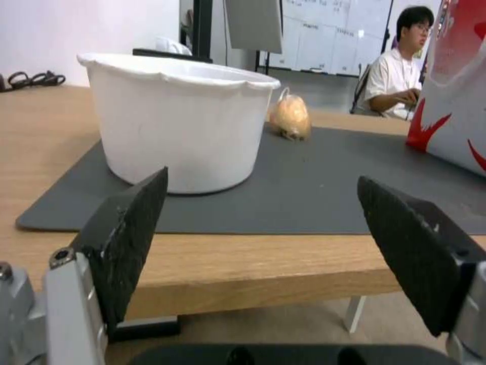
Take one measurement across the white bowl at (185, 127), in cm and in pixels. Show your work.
Actual size ≈ 17.9 cm
Edges: (98, 115), (260, 138)
Size in the image = sqrt((260 - 98)^2 + (138 - 115)^2) = 164 px
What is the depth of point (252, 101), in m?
0.264
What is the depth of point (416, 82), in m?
2.098
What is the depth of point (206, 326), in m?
1.110
